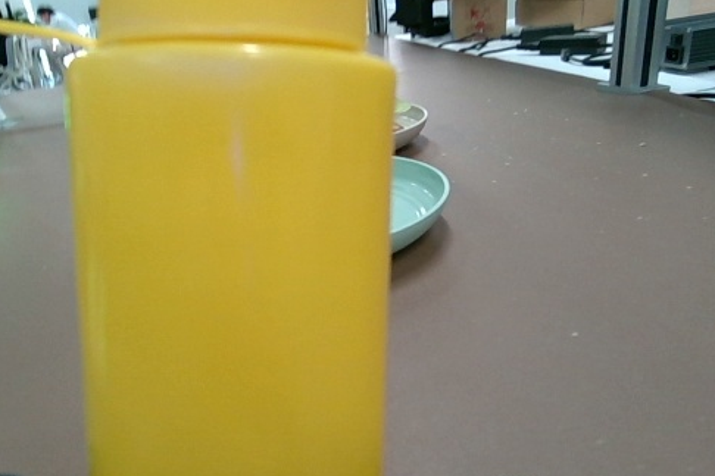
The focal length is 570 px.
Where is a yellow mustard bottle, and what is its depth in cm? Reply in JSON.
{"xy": [231, 102], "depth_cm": 6.7}
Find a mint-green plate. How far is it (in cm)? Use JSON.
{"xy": [421, 187], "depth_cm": 43.5}
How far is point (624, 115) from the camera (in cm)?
60.0
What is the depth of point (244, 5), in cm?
6.9
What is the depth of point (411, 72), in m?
1.022
